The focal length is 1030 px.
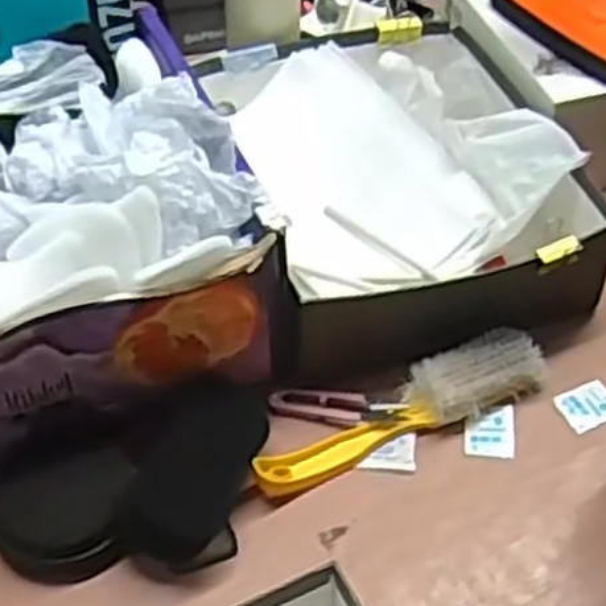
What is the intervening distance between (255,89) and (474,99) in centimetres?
19.2

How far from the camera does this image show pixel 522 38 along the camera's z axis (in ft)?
2.855

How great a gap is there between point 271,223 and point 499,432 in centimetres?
22.6

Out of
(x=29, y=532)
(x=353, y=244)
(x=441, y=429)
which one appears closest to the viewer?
(x=29, y=532)

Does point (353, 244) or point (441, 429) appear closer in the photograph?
point (441, 429)

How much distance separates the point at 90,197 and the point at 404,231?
0.286 m

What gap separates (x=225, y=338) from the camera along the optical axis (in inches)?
27.92

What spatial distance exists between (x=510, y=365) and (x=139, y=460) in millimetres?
270

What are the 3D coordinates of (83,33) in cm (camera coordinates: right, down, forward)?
(-16.7, -20.5, 80.4)

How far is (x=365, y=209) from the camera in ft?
2.849

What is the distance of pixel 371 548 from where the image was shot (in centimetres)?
67.2

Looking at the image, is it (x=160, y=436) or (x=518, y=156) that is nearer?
(x=160, y=436)

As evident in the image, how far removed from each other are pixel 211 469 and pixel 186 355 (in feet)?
0.262

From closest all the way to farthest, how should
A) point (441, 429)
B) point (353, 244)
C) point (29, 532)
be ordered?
point (29, 532) → point (441, 429) → point (353, 244)

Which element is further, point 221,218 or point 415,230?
point 415,230

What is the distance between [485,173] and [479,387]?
0.188m

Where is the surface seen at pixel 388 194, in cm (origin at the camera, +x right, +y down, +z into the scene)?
(7.2, -9.0, 86.0)

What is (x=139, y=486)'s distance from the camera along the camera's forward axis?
26.02 inches

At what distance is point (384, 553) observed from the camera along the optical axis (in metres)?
0.670

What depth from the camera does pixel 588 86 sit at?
2.731 feet

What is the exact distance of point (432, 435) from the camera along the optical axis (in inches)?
28.80

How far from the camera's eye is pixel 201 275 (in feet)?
2.116

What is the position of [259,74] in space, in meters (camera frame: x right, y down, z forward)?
(-0.037, -0.200, 0.912)
